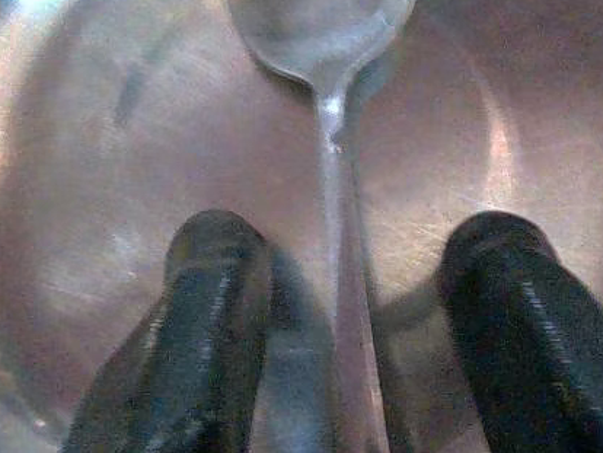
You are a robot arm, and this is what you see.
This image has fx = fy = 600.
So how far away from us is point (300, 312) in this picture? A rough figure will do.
Looks like 10 cm.
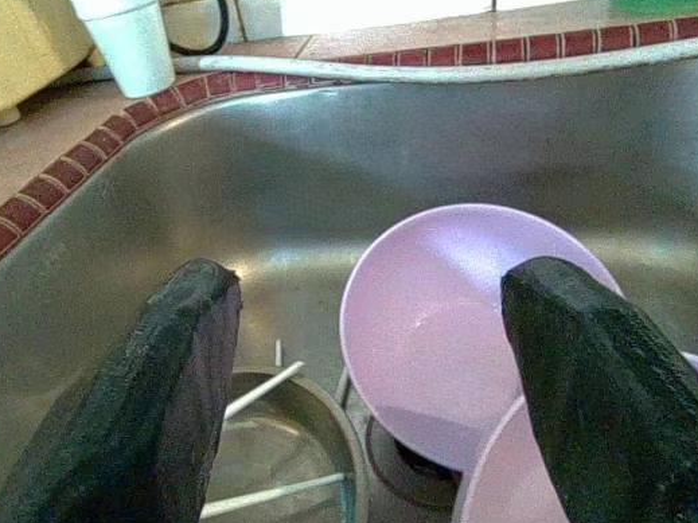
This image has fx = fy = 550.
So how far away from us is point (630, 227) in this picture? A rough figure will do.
Looks like 35 cm.
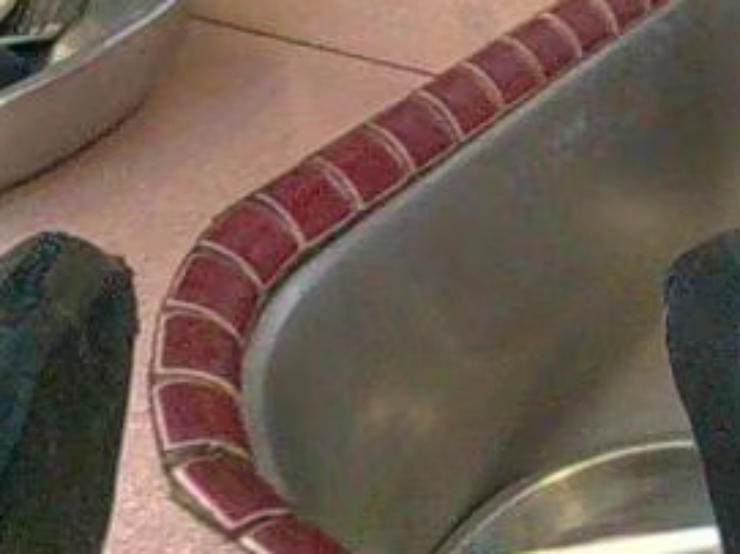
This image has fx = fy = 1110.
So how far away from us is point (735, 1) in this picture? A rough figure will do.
Looks like 37 cm.
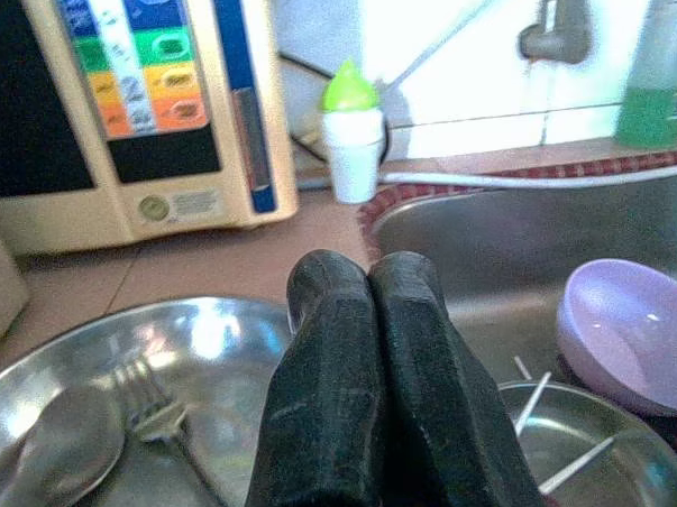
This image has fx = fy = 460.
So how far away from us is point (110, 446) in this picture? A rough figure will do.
Looks like 19 cm.
